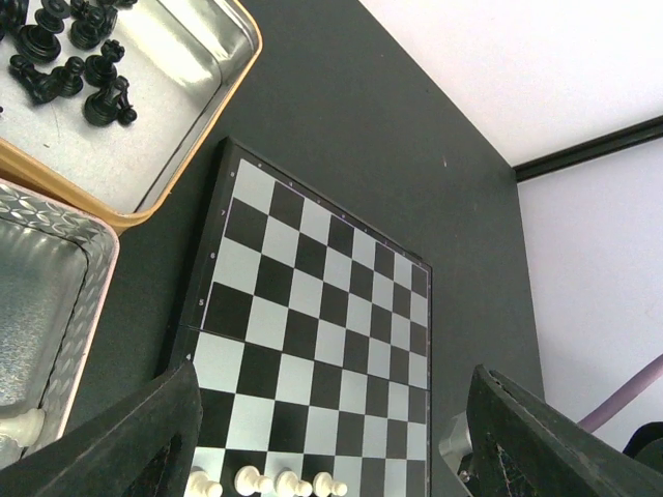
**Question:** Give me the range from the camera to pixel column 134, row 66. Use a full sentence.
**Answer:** The camera sees pixel column 134, row 66 at a depth of 26.6 centimetres.

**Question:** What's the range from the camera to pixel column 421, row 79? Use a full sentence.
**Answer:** From the lens, pixel column 421, row 79 is about 60.7 centimetres away.

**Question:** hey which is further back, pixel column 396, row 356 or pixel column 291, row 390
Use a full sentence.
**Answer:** Measured from the camera, the farther of pixel column 396, row 356 and pixel column 291, row 390 is pixel column 396, row 356.

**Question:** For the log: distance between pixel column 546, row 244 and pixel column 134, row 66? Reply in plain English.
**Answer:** Straight-line distance, pixel column 546, row 244 to pixel column 134, row 66: 79.4 centimetres.

